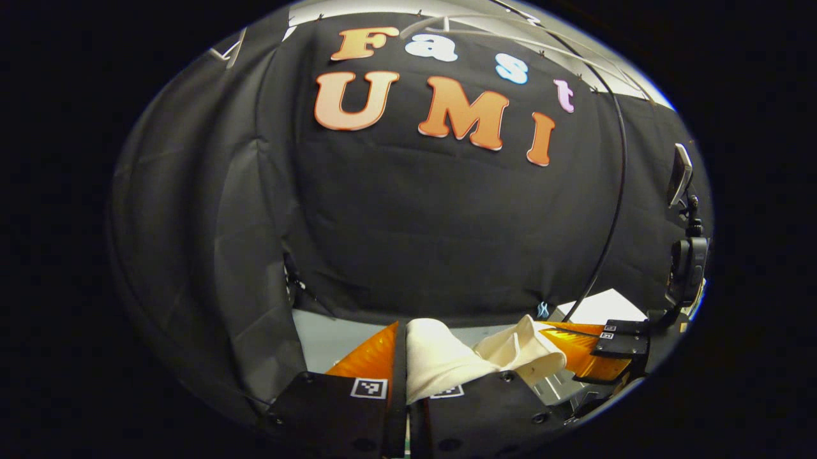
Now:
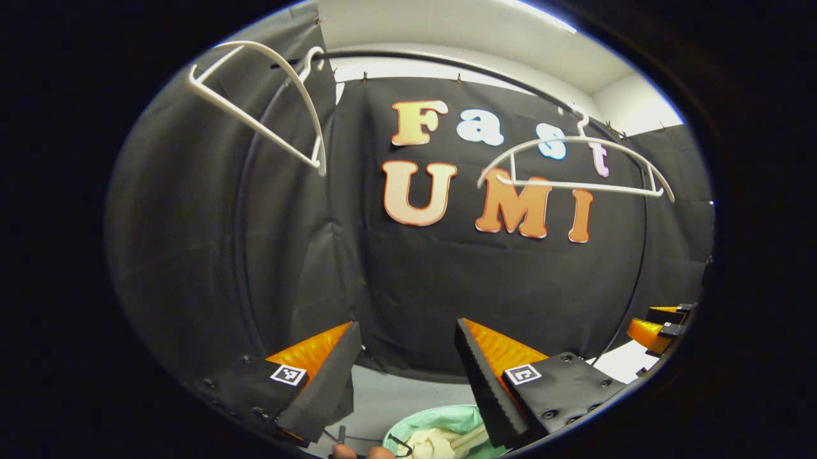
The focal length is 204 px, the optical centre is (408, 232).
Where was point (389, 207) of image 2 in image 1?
[319, 115]
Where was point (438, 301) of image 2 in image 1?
[376, 220]
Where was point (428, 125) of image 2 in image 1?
[374, 44]
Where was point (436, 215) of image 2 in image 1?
[373, 118]
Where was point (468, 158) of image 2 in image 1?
[415, 69]
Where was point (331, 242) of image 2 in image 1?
[255, 160]
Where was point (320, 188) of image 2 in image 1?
[247, 109]
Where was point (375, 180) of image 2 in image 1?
[308, 93]
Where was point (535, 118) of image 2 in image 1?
[496, 49]
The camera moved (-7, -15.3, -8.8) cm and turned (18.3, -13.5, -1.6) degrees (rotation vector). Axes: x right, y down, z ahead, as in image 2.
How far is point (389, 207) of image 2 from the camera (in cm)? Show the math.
Same point in image 1: (319, 115)
Lens distortion: too large to triangulate
Depth ~ 85.2 cm
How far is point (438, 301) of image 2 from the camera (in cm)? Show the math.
Same point in image 1: (376, 220)
Lens distortion: too large to triangulate
Depth ~ 83.9 cm
